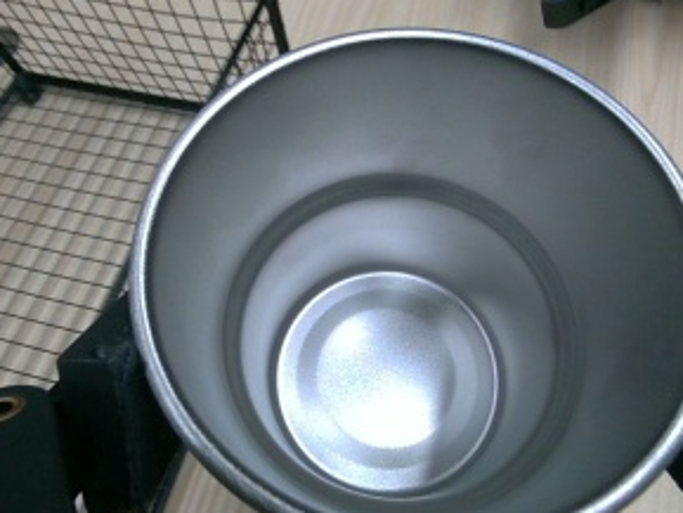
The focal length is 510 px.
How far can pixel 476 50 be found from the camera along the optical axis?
0.07m

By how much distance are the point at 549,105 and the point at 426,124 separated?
21 mm

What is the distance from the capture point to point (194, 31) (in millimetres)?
370

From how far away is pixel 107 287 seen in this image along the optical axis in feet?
0.92

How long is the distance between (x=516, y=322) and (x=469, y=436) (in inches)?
0.95

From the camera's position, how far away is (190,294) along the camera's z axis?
0.07 m

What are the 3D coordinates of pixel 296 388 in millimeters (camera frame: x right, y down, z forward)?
(-9, 28, 109)

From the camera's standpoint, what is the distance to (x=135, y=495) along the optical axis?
0.07m

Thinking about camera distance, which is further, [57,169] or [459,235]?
[57,169]

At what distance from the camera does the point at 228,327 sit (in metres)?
0.09

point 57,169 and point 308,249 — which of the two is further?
point 57,169

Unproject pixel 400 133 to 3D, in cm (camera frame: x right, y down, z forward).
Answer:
(1.0, -2.2, 9.0)

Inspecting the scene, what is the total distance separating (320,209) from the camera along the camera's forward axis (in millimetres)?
100

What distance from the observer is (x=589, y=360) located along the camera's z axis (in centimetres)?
7.9

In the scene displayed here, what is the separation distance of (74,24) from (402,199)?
15.24 inches

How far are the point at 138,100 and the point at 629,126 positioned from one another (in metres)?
0.32

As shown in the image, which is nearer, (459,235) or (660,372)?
(660,372)

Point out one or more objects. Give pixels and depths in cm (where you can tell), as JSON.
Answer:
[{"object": "cup", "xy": [421, 289]}, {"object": "basket", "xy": [31, 147], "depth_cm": 33.0}]
